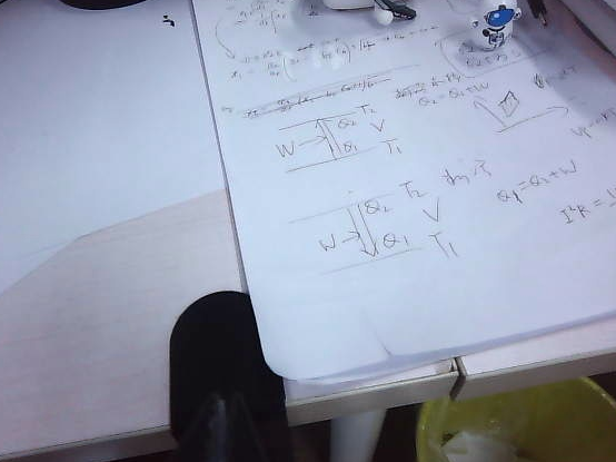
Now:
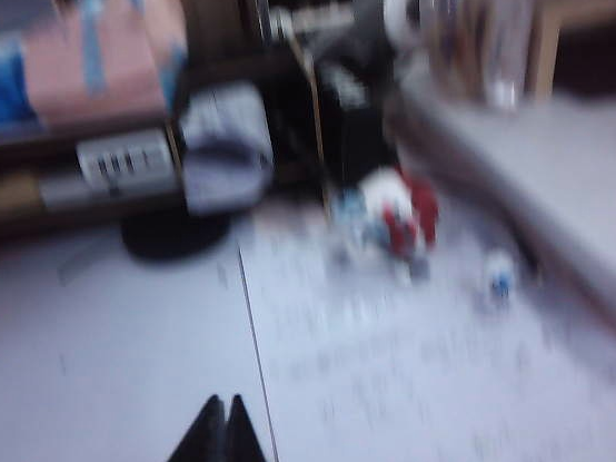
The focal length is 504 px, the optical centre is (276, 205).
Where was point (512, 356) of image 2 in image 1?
[500, 97]
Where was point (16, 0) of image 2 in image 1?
out of view
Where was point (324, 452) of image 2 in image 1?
[282, 189]
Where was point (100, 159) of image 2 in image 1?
out of view
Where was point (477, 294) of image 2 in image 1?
[468, 36]
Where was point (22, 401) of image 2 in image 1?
out of view
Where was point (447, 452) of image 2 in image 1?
[419, 187]
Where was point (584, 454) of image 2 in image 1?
[571, 188]
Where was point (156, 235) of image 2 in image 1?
out of view
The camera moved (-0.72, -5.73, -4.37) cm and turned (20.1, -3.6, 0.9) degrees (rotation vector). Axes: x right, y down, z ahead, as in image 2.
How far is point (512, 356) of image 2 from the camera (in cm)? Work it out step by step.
Same point in image 1: (500, 97)
Lens distortion: small
Without the rotation = (500, 97) rotated by (-20.1, 3.6, -0.9) degrees = (535, 272)
Parallax in y = 272 − 356 = -84 px
Pixels from centre = 272 − 205 = 67 px
Depth = (focal length × move down − pixels from centre × move ahead) / parallax = (504 × (-5.73) − 67 × (-4.37)) / (-84) = (-2887.92 − (-292.79)) / (-84) = -2595.13 / (-84) = 30.9 cm
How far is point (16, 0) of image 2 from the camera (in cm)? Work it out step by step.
Same point in image 1: out of view, so can't triangulate
Depth ≈ 52.6 cm
